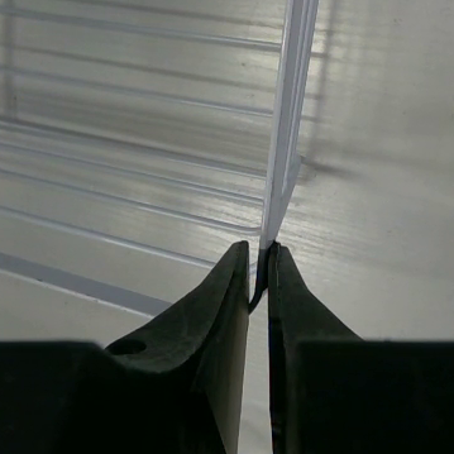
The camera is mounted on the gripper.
1. Given the gripper's current pointing direction, how far ahead of the fingertips is the dish rack at (15, 147)? Report lengths in centimetres.
Approximately 12.9 cm.
2. The dish rack at (15, 147) sits on which side of the fingers, left or right?
Left, no doubt.
